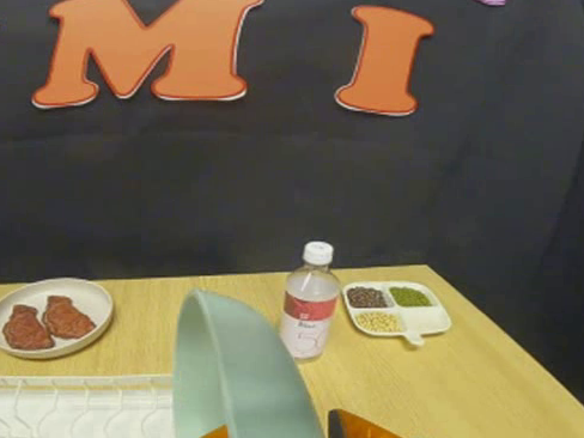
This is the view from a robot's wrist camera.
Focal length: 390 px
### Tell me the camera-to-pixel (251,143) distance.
From where the picture was taken, pixel (251,143) is about 65.1 cm away.

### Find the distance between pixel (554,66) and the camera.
Looking through the camera, pixel (554,66) is about 66.2 cm away.

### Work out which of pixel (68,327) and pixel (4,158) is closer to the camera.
In the comparison between pixel (68,327) and pixel (4,158), the closer to the camera is pixel (68,327).

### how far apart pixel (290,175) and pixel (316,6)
The actual distance between pixel (290,175) and pixel (316,6) is close to 34.8 cm.

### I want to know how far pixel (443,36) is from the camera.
From the viewpoint of this photo, pixel (443,36) is 62.1 cm away.

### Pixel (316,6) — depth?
The depth of pixel (316,6) is 56.2 cm.

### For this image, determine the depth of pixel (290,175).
From the viewpoint of this photo, pixel (290,175) is 68.9 cm away.

